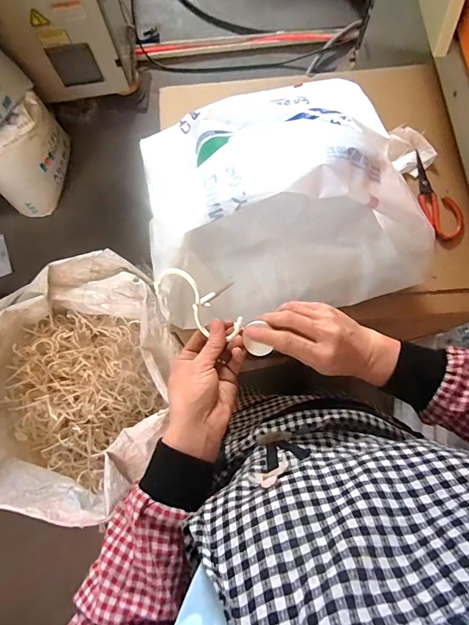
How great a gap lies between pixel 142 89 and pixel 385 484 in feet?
6.141

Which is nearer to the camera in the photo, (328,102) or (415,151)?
(328,102)

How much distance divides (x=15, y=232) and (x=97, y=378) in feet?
2.613

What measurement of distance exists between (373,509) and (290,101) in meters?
0.669

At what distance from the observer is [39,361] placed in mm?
1195

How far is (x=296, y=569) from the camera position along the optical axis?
0.227 meters

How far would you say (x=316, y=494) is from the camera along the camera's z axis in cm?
27.7

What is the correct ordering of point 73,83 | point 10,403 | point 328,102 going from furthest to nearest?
point 73,83 > point 10,403 > point 328,102

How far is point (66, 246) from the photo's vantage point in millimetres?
1675

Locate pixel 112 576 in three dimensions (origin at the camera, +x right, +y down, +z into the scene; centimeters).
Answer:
(-10.6, 22.9, 31.7)

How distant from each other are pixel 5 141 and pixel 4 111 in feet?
0.321

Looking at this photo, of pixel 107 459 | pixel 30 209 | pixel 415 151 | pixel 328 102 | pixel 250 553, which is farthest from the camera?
pixel 30 209

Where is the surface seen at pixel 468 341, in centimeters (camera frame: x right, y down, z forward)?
(86.5, 10.6, 134.9)

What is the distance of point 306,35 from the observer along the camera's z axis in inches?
74.88

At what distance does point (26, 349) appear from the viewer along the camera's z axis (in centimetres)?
121.5

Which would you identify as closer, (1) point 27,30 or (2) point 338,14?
(1) point 27,30

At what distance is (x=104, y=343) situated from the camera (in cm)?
126.9

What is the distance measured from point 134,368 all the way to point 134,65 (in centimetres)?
128.2

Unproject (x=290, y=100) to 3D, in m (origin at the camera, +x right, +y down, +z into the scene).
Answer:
(0.102, -0.389, 0.669)

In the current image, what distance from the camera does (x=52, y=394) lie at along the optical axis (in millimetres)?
1133

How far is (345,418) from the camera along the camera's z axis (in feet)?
1.504

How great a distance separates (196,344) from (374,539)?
0.840 feet

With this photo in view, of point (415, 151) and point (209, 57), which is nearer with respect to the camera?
point (415, 151)
